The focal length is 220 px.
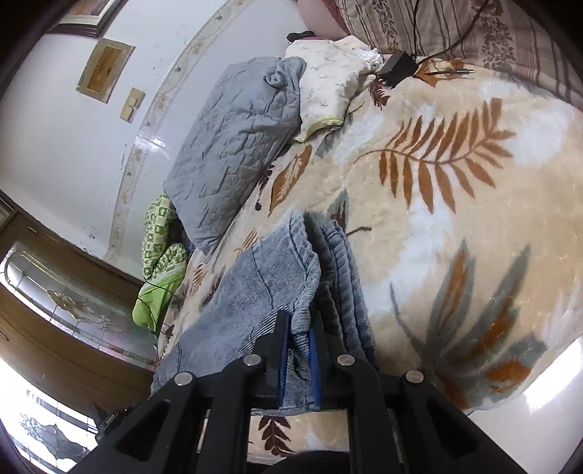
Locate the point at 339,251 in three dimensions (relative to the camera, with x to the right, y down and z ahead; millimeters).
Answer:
(40, -6, 207)

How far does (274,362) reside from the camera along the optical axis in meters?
0.080

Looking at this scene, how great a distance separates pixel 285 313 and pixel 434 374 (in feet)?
0.340

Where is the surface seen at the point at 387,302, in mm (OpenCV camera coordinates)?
(68, 34, 155)

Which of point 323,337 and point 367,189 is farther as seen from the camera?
point 367,189

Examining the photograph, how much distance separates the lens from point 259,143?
0.491m

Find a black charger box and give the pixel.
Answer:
[396,67]

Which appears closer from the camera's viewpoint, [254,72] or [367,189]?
[367,189]

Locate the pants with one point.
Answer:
(255,287)

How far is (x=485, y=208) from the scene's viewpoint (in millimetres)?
110

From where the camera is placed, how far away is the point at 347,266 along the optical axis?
0.631 ft

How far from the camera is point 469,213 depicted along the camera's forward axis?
12.2 centimetres

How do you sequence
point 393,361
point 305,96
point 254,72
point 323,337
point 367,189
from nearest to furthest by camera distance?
1. point 323,337
2. point 393,361
3. point 367,189
4. point 305,96
5. point 254,72

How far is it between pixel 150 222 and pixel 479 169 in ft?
3.767

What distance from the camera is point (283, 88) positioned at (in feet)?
1.297

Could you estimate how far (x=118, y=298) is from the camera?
1.105m

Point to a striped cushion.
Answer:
(456, 25)

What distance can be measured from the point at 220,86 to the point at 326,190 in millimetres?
567

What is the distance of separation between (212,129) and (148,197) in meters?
0.737

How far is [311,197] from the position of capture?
0.991 feet
